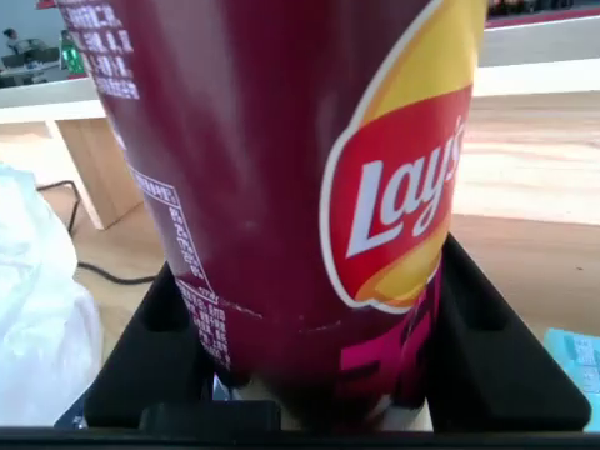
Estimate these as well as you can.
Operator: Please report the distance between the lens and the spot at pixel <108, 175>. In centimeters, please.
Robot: 55.5 cm
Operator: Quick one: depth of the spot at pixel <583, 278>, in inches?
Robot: 13.3 in
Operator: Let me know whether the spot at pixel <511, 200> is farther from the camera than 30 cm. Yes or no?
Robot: yes
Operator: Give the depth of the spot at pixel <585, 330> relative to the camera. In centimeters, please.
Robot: 29.5 cm
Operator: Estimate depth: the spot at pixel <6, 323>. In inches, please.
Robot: 9.1 in
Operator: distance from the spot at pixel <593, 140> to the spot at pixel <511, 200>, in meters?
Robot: 0.082 m
